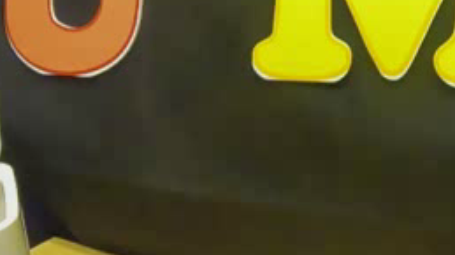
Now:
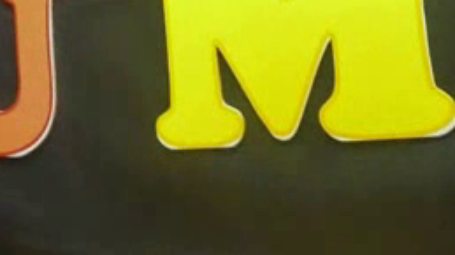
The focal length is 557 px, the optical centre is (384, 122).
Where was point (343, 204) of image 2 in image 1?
[440, 157]
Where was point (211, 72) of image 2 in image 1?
[323, 2]
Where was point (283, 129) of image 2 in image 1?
[393, 68]
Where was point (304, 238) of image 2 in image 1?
[394, 189]
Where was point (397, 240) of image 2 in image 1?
out of view
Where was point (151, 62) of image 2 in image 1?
out of view
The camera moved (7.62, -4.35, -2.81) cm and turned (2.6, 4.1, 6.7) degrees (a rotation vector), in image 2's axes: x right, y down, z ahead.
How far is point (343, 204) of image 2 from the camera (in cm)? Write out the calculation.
Same point in image 1: (440, 157)
Lens distortion: too large to triangulate
Depth by eye ≈ 65.3 cm
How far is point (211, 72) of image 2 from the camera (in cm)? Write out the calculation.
Same point in image 1: (323, 2)
Lens distortion: too large to triangulate
Depth by eye ≈ 64.3 cm
